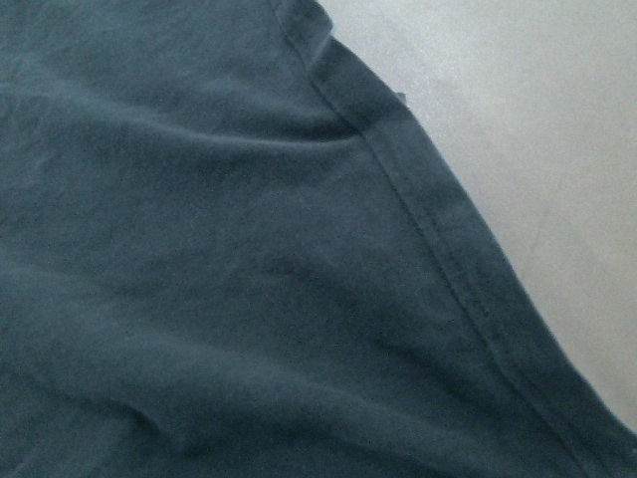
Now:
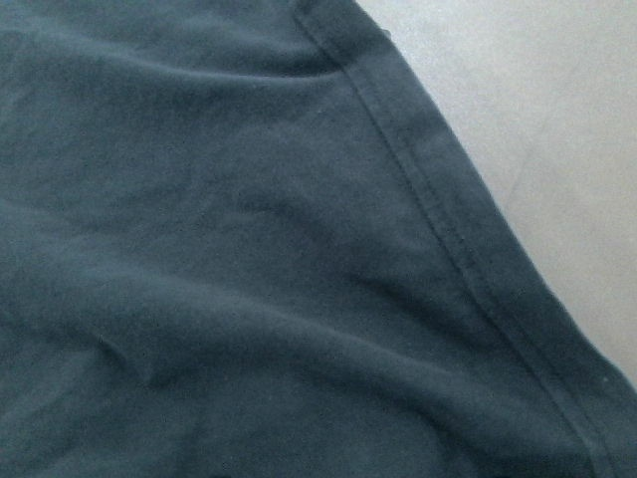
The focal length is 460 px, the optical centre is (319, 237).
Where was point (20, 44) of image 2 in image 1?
[45, 108]
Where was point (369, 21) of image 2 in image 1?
[385, 88]
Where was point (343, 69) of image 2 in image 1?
[362, 134]
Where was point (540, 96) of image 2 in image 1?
[555, 154]
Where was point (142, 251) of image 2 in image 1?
[172, 316]
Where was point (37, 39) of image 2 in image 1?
[61, 103]
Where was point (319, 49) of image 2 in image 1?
[338, 115]
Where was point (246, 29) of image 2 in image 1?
[264, 93]
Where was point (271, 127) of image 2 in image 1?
[293, 192]
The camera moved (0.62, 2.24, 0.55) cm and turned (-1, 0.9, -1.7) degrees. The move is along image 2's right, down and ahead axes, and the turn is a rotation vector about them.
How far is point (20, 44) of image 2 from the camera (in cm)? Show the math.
Match in image 1: (45, 108)
Lens distortion: small
Corrected for the turn = (45, 108) rotated by (1, -0.9, 1.7) degrees = (38, 90)
Parallax in y = 90 - 44 = 46 px
Pixels from centre = 90 - 237 = -147 px
Depth = (focal length * move down - pixels from centre * move ahead) / parallax = (460 * 2.24 - (-147) * 0.55) / 46 = (1030.4 - (-80.85)) / 46 = 1111.25 / 46 = 24.2 cm
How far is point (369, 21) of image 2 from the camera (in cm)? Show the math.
Match in image 1: (385, 88)
Lens distortion: small
Corrected for the turn = (385, 88) rotated by (1, -0.9, 1.7) degrees = (383, 81)
Parallax in y = 81 - 21 = 60 px
Pixels from centre = 81 - 237 = -156 px
Depth = (focal length * move down - pixels from centre * move ahead) / parallax = (460 * 2.24 - (-156) * 0.55) / 60 = (1030.4 - (-85.8)) / 60 = 1116.2 / 60 = 18.6 cm
